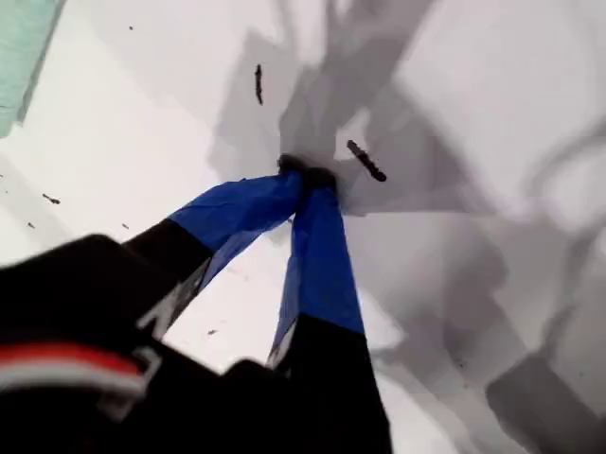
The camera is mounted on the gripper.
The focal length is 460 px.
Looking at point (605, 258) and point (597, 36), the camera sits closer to point (597, 36).
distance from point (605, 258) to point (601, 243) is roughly 0.2 inches
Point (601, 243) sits 4.8 inches from the camera.
